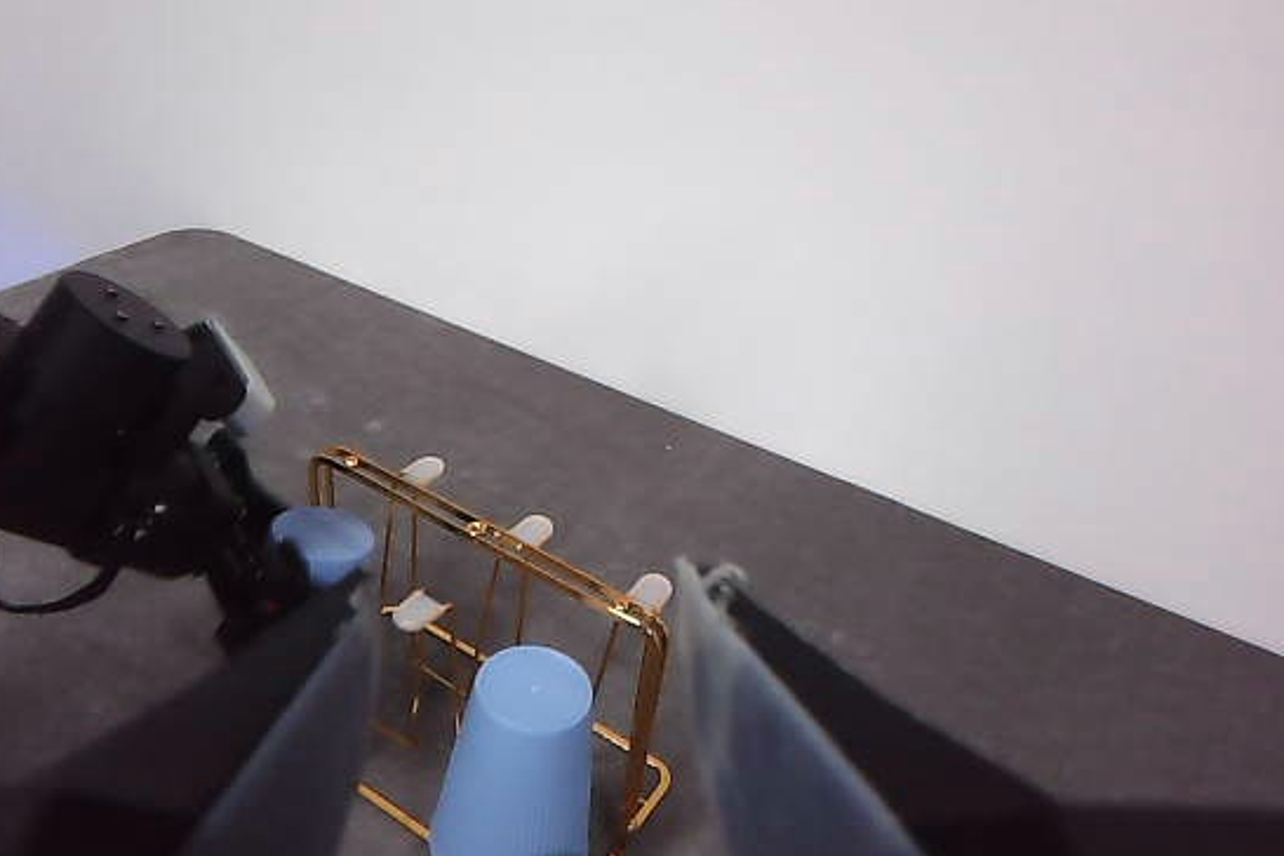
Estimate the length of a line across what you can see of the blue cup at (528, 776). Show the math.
Physical size: about 6.8 cm
Opposite edges: (448, 772), (592, 780)
Apparent size = sqrt((592 - 448)^2 + (780 - 772)^2) = 144 px
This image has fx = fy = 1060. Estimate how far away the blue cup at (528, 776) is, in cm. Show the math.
Depth = focal length * physical size / apparent size = 1060 * 6.8 / 144 = 50.1 cm
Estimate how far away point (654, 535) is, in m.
0.83
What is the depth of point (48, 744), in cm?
61.1
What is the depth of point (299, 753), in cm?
9.6
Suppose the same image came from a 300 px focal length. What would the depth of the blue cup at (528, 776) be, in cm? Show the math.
Depth = focal length * physical size / apparent size = 300 * 6.8 / 144 = 14.2 cm
